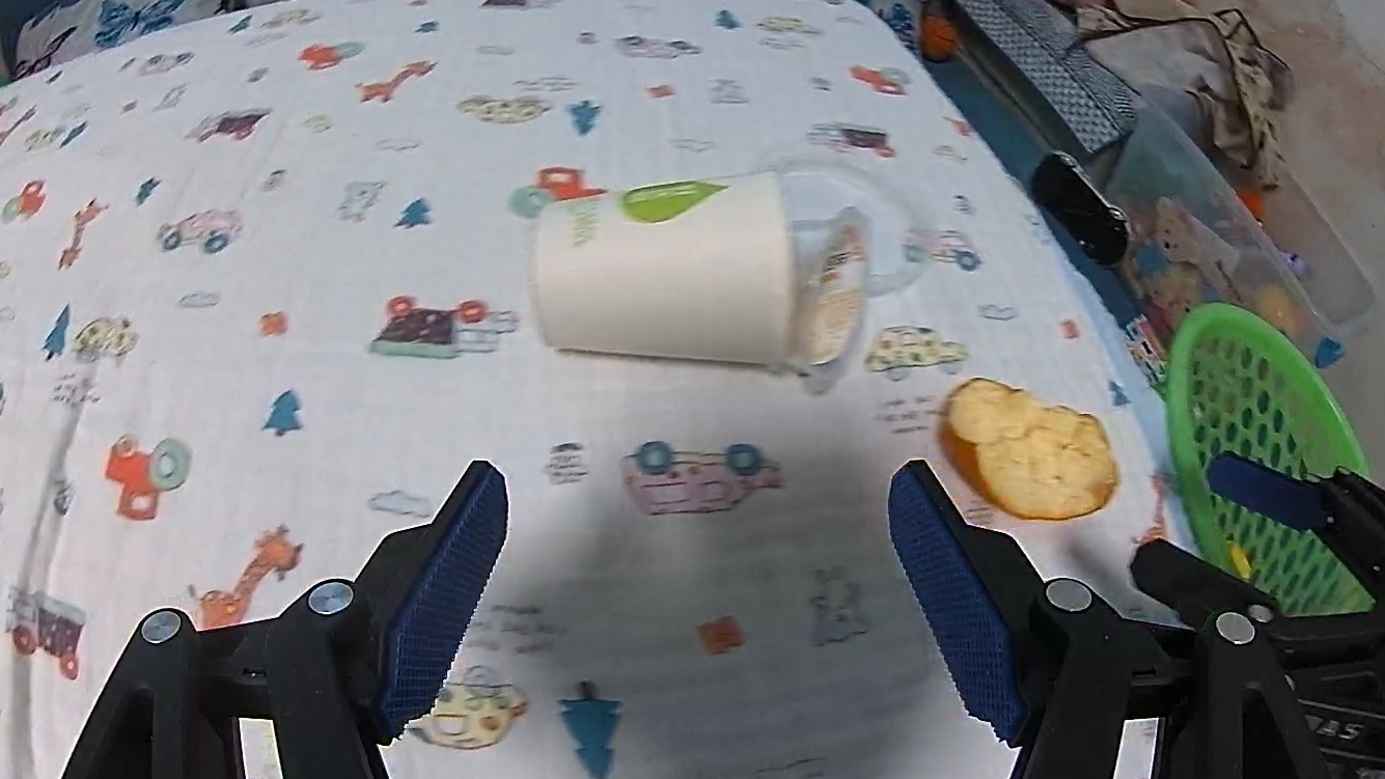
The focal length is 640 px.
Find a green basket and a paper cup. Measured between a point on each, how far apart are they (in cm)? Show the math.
Green basket: pixel (1227, 369), depth ≈ 34.6 cm
Paper cup: pixel (686, 267), depth ≈ 19.7 cm
Difference across the image ≈ 40.0 cm
Depth difference = 34.6 - 19.7 = 14.9 cm
Total distance = √(difference across the image² + depth difference²) = √(40.0² + 14.9²) = 42.7 cm
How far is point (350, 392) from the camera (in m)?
0.21
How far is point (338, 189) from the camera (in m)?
0.27
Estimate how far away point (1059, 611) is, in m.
0.07
